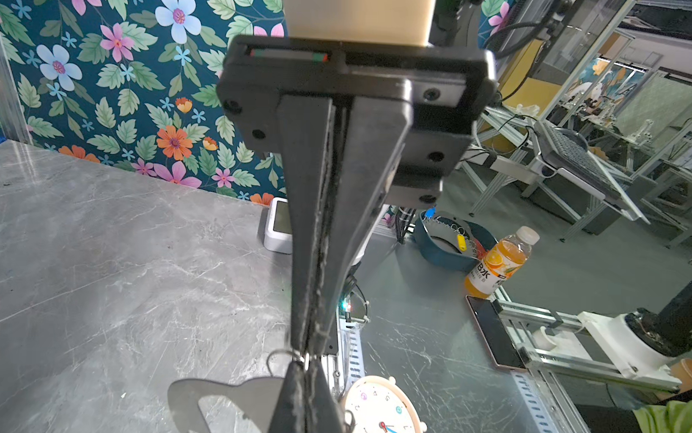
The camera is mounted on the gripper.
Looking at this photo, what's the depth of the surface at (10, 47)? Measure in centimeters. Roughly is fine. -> ~50 centimeters
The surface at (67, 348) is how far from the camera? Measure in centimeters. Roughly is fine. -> ~35 centimeters
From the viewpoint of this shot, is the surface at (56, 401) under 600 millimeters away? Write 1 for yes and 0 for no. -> 1
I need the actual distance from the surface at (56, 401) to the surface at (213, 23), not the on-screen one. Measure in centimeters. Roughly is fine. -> ~63 centimeters
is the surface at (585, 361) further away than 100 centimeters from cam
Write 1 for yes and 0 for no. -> 0
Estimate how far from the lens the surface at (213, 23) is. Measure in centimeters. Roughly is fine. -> ~54 centimeters
